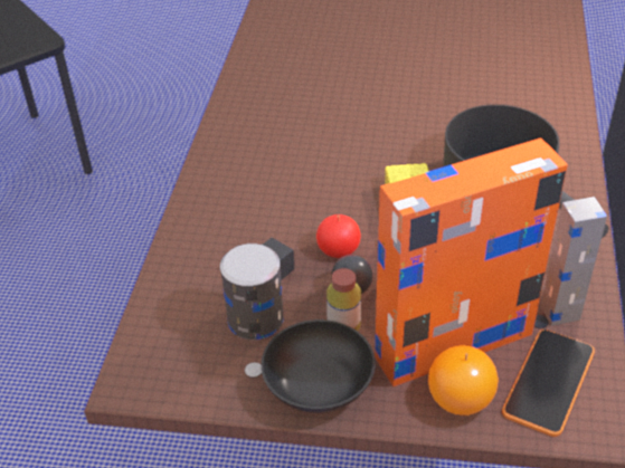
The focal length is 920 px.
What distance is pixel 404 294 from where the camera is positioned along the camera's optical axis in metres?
1.031

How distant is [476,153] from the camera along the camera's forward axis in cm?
147.5

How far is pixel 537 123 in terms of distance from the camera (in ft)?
4.602

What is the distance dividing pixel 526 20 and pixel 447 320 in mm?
903

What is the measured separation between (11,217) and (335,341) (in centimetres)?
185.0

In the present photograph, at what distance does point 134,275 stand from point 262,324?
1460 mm

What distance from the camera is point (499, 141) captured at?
1461mm

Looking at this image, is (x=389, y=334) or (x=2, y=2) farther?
(x=2, y=2)

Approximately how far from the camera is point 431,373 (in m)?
1.092

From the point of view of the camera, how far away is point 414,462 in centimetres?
210.2

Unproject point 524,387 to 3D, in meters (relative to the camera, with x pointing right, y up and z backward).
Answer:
(0.263, -0.190, -1.125)

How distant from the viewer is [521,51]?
1706mm

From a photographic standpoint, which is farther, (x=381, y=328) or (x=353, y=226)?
(x=353, y=226)

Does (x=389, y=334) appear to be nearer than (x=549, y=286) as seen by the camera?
Yes

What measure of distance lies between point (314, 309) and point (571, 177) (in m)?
0.489

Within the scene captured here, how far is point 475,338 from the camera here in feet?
3.767

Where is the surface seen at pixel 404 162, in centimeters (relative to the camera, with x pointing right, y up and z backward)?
(14.7, 11.5, -147.1)
